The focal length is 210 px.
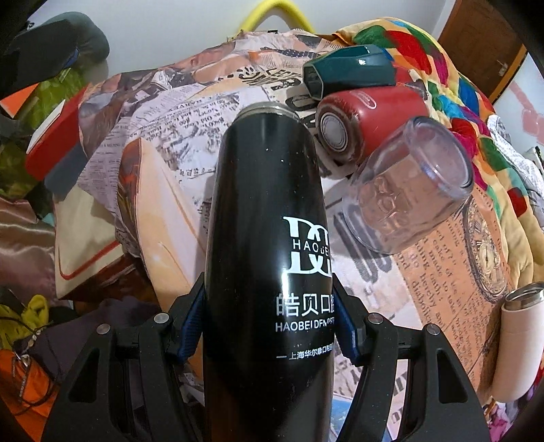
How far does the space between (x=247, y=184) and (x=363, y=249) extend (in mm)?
100

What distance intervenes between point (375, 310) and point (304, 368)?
0.09m

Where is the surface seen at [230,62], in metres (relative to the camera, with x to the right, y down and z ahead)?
(-0.064, -0.304, 0.302)

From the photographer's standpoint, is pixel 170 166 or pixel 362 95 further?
pixel 170 166

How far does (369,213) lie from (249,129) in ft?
0.31

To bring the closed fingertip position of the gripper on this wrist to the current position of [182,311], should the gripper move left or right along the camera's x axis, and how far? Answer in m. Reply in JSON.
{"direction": "left", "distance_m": 0.036}

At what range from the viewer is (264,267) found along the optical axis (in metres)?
0.08

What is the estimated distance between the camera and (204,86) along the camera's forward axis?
0.26 m

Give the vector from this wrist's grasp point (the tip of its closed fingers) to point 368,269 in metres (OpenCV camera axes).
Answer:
(0.073, -0.005, 0.007)

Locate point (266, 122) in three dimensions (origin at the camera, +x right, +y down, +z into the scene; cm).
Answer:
(0.1, -5.6, 10.5)

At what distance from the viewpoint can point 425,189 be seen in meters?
0.08

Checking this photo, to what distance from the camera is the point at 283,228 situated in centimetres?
8.6

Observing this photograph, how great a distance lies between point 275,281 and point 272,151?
2.41 inches

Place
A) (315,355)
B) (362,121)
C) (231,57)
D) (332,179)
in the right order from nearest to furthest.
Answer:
1. (315,355)
2. (362,121)
3. (332,179)
4. (231,57)

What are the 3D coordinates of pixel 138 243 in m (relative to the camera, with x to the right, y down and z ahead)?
(-0.103, 0.015, 0.150)

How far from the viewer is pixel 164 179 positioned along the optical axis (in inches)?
6.42

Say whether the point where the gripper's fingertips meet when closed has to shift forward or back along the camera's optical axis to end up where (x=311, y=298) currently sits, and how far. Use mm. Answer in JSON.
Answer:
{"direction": "back", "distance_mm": 51}

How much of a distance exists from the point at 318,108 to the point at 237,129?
76 millimetres

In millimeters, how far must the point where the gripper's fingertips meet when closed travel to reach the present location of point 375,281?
79

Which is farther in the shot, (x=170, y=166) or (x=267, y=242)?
(x=170, y=166)

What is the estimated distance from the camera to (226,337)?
0.07 meters

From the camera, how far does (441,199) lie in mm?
76

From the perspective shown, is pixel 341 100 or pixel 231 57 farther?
pixel 231 57

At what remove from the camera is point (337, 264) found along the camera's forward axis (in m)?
0.14

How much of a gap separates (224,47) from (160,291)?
48.5 centimetres

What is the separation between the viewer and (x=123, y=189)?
0.19 m

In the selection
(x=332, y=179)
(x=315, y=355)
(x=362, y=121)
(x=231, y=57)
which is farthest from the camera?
(x=231, y=57)
